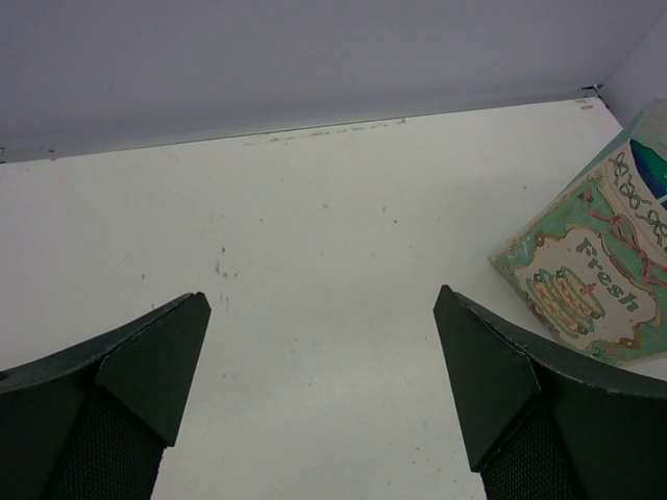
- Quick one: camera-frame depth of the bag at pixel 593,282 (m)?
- 0.461 m
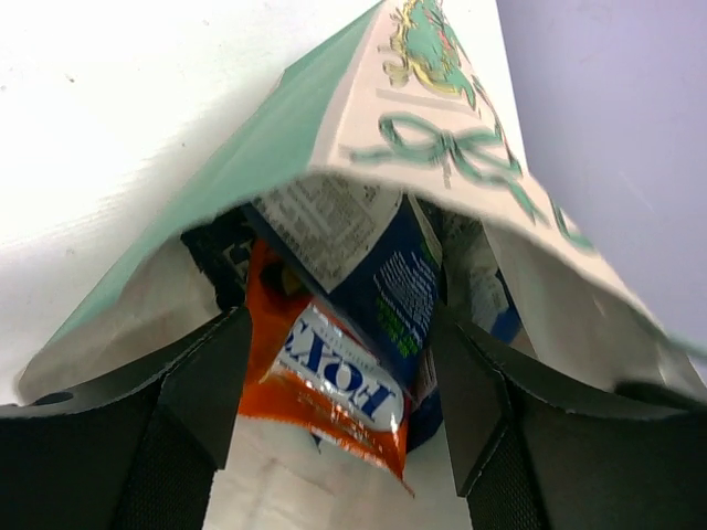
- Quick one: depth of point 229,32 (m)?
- 0.281 m
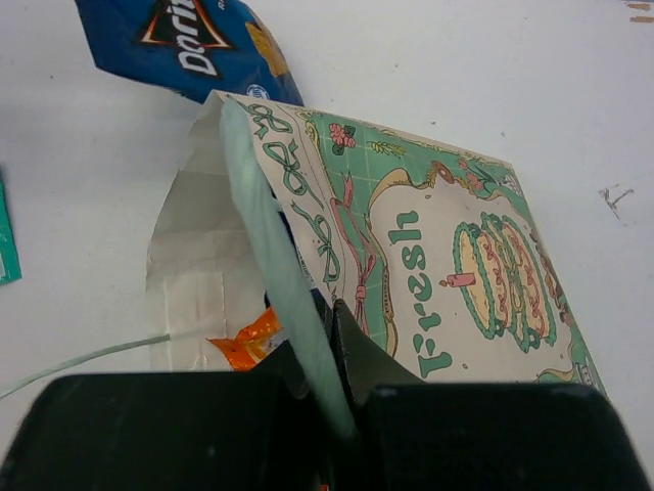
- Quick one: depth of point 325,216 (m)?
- 0.162 m
